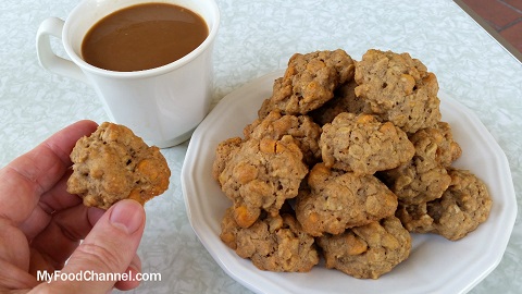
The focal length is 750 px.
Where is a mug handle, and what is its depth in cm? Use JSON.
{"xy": [50, 56], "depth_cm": 43.0}
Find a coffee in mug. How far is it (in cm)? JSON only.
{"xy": [144, 37], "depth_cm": 41.9}
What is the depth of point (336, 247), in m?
0.375
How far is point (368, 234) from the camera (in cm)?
37.5
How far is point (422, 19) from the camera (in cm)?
55.7
